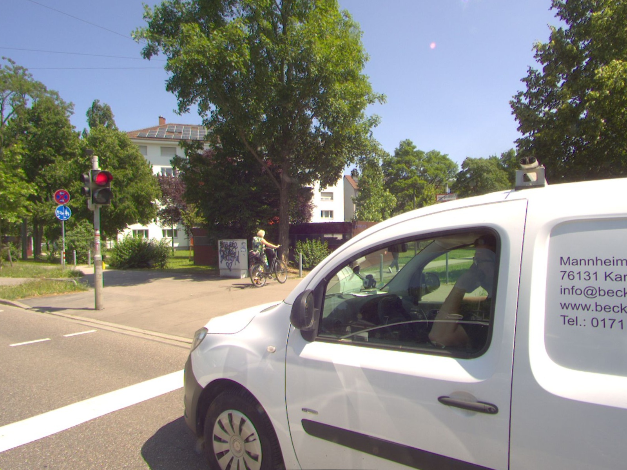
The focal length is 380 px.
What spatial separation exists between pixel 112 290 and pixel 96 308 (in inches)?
113

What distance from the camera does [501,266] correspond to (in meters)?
1.65

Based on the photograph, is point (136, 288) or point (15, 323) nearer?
point (15, 323)

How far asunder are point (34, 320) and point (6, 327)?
2.12 ft

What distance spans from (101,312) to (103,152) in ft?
82.8

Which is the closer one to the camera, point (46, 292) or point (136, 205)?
point (46, 292)

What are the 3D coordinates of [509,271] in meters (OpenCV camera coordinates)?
(0.77, 0.14, 1.48)

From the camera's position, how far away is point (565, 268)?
1459mm

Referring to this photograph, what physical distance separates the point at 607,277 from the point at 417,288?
1980 mm

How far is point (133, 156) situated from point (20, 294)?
21580mm

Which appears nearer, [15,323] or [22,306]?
[15,323]

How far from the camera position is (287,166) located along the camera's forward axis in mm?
16362

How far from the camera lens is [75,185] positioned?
32.6 meters

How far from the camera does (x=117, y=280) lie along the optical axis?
13967mm

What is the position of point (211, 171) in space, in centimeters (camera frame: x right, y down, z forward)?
(-410, -246, 1578)

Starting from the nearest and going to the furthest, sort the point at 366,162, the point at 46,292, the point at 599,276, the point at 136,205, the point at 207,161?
the point at 599,276 < the point at 46,292 < the point at 207,161 < the point at 366,162 < the point at 136,205

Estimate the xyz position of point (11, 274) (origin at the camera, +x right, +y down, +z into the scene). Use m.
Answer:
(-12.94, 1.64, 16.99)

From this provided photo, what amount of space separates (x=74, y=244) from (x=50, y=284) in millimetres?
16263

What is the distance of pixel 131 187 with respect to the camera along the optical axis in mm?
30087

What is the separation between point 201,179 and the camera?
52.0 ft

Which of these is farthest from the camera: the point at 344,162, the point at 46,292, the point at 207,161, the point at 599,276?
the point at 207,161

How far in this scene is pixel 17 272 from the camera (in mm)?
17053

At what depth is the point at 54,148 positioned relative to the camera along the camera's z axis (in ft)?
118
